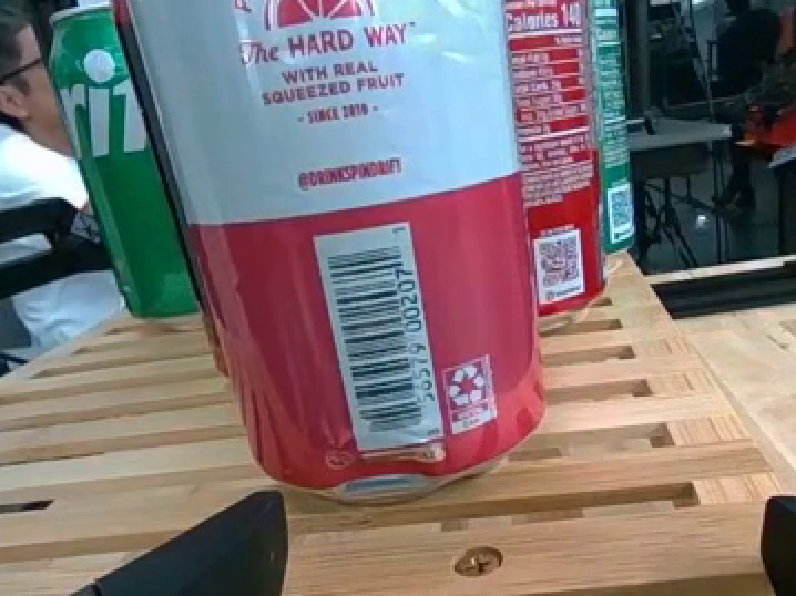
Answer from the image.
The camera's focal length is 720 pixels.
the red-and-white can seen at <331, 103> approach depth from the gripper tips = 0.026 m.
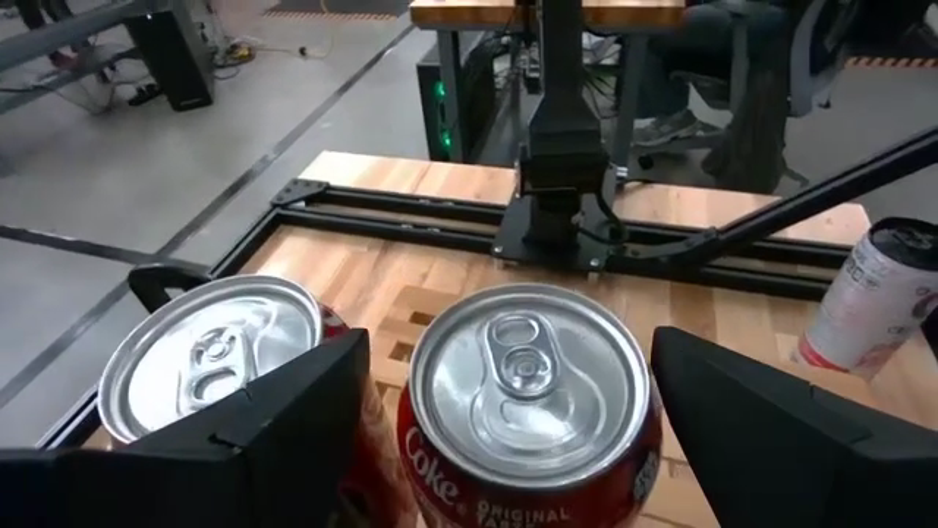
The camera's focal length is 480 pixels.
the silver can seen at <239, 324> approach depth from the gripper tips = 0.011 m.
